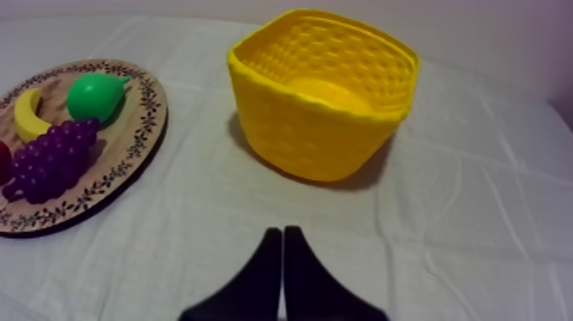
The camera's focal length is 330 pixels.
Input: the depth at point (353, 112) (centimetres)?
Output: Approximately 26.7 cm.
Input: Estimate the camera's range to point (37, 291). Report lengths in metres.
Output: Approximately 0.206 m.
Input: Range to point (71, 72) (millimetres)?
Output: Approximately 405 mm.
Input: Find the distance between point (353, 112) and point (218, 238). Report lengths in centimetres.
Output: Approximately 16.0 cm.
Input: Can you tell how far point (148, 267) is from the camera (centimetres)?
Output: Approximately 25.1 cm.
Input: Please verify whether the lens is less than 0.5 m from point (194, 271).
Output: Yes.
